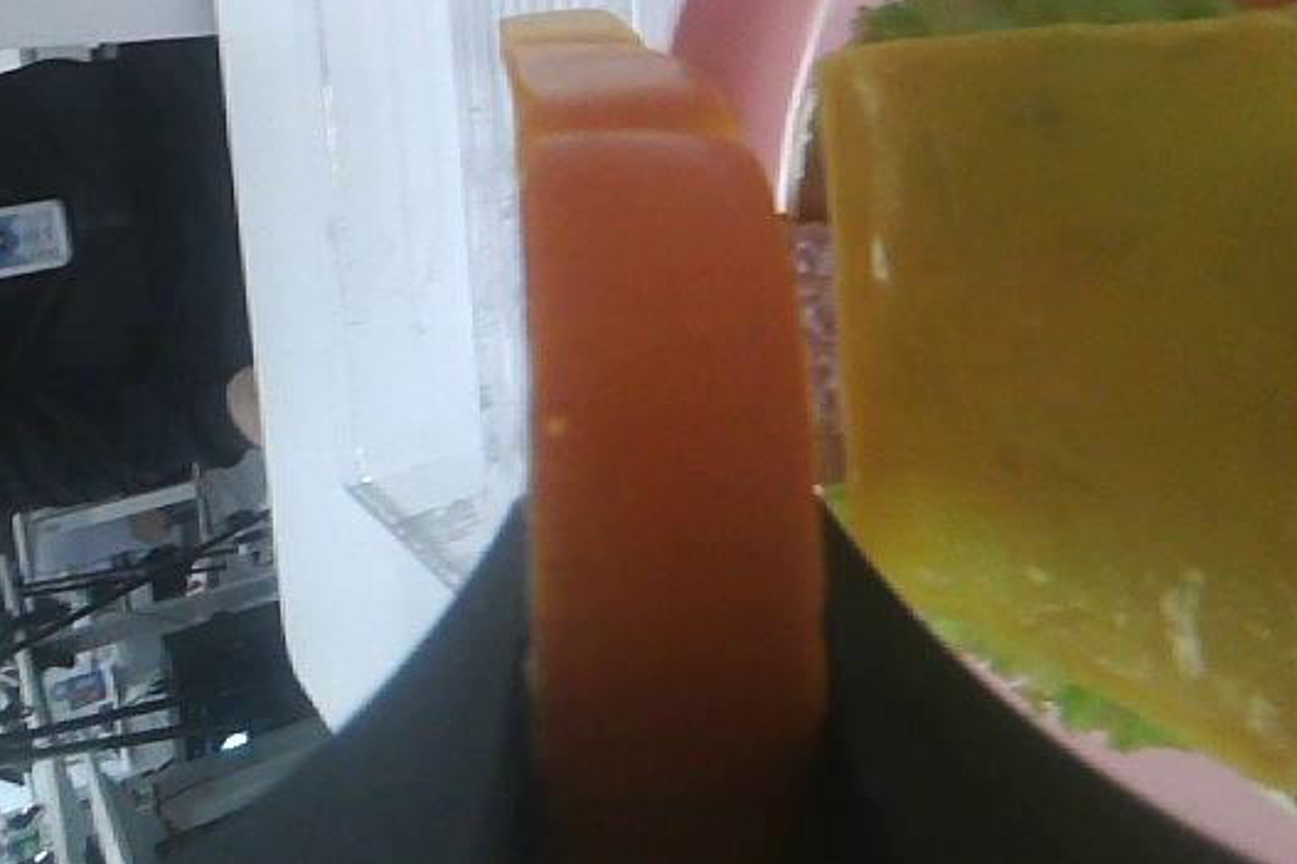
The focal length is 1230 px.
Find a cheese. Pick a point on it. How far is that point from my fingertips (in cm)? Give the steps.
Where the fingertips would meet: pixel (649, 581), depth ≈ 12.0 cm
Cheese: pixel (1081, 208), depth ≈ 15.9 cm
Ahead = object depth - fingertip depth = 15.9 - 12.0 = 3.9 cm
Right of the fingertips ≈ 5.6 cm
Down from the fingertips ≈ -3.8 cm
Total distance = sqrt(ahead^2 + right^2 + down^2) = sqrt(3.9^2 + 5.6^2 + (-3.8)^2) = 7.8 cm
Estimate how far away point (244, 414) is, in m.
1.231
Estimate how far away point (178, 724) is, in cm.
323.0
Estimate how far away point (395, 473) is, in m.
0.429
